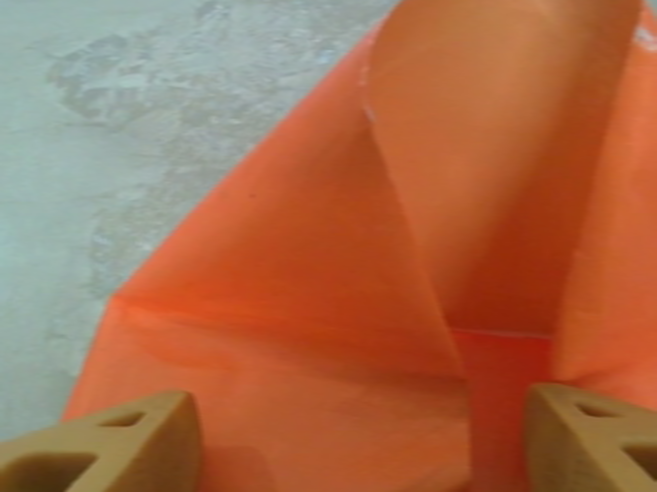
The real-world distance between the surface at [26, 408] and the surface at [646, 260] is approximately 0.256 m.
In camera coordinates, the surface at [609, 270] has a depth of 0.085 m.
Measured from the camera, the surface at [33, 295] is 0.279 m away.
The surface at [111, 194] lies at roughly 0.308 m from the camera.
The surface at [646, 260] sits 0.084 m from the camera.
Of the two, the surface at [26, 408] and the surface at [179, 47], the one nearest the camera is the surface at [26, 408].
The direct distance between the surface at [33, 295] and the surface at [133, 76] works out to 0.153 m.
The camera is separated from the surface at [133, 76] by 0.354 m.
